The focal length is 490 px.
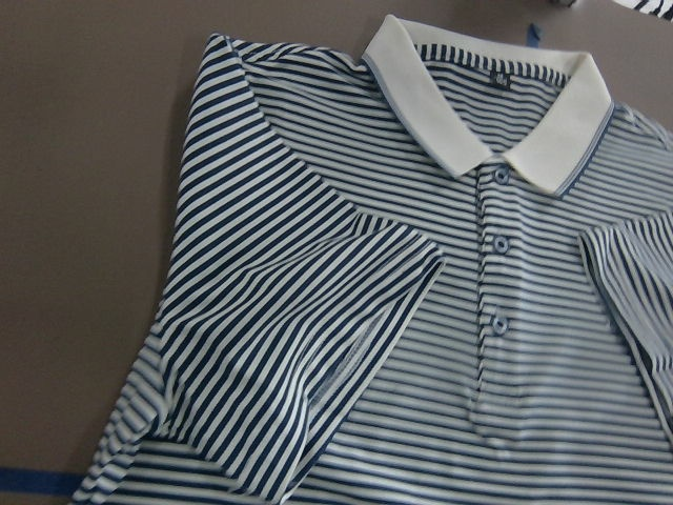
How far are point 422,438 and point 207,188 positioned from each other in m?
0.18

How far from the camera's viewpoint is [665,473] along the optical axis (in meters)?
0.28

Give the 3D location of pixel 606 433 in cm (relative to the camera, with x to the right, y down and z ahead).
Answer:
(15.6, 10.4, 28.3)

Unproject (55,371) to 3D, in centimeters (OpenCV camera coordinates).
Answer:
(-13.3, 5.5, 23.0)

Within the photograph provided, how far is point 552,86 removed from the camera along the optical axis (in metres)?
0.36

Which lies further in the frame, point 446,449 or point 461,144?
point 461,144

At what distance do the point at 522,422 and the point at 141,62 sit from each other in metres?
0.30

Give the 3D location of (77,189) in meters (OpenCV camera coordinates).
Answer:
(-0.136, -0.034, 0.257)

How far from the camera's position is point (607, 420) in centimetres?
28.5

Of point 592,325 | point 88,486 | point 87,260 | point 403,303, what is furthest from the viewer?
point 592,325

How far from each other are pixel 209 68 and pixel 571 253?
0.25 m

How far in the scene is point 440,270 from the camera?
11.35 inches

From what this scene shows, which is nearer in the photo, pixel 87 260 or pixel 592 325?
pixel 87 260

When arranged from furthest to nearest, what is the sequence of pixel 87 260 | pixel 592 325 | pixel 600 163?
pixel 600 163 → pixel 592 325 → pixel 87 260

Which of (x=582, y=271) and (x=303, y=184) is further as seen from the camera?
(x=582, y=271)

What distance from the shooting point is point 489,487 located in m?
0.26

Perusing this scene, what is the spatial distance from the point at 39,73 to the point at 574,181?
0.33 m

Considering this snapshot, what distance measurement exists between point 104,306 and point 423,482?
0.18 metres

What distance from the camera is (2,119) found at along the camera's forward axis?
258 millimetres

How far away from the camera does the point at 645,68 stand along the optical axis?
391 mm

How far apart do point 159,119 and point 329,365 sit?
16.9 cm

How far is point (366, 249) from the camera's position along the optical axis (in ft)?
0.92

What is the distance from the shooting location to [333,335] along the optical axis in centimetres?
26.1
